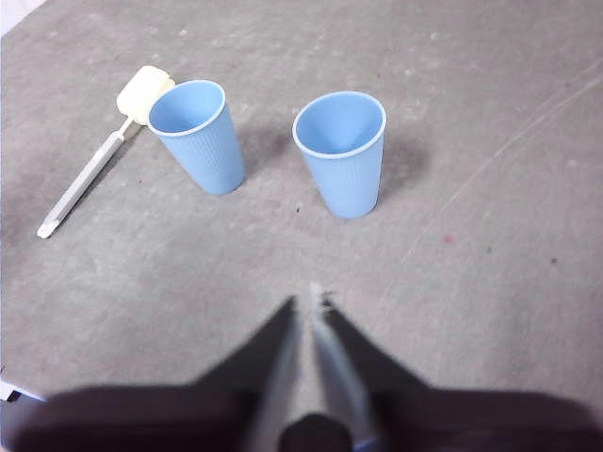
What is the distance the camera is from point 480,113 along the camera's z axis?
488mm

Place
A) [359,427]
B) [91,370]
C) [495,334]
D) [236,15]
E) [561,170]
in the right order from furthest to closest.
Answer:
[236,15] > [561,170] > [91,370] > [495,334] > [359,427]

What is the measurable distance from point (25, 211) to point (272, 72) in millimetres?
374

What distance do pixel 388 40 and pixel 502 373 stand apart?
1.536ft

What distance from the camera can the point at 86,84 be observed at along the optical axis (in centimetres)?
68.5

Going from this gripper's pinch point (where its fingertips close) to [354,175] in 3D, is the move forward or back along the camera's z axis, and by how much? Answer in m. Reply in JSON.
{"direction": "forward", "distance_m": 0.241}

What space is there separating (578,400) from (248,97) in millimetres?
500

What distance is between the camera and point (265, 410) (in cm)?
7.3

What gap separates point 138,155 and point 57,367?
10.87 inches

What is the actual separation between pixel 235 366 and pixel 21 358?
0.439 metres

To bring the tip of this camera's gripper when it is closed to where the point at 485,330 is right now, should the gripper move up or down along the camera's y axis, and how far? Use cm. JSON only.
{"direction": "down", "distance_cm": 6.1}

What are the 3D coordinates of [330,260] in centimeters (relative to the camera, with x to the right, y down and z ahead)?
(2.1, 3.5, 41.6)

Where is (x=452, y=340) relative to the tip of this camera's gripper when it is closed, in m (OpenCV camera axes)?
(0.118, 0.069, 0.216)

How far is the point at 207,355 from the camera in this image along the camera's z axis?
0.384 metres

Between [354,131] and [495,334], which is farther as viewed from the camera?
[354,131]

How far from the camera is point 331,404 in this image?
0.324 ft

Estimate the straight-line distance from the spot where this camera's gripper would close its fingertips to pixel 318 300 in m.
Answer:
0.264

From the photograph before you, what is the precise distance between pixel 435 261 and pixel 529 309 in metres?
0.084

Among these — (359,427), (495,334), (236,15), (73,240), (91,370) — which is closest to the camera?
(359,427)

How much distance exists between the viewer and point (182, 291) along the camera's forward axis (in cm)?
42.8

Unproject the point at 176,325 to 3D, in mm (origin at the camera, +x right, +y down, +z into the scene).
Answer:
(-127, 97, 407)

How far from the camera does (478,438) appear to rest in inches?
2.11

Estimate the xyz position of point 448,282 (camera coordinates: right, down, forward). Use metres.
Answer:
(0.124, 0.052, 0.378)

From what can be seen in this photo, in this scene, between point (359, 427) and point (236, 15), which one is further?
point (236, 15)

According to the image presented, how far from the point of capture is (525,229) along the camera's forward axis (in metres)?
0.394

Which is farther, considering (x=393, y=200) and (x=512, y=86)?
(x=512, y=86)

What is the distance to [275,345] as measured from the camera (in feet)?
0.313
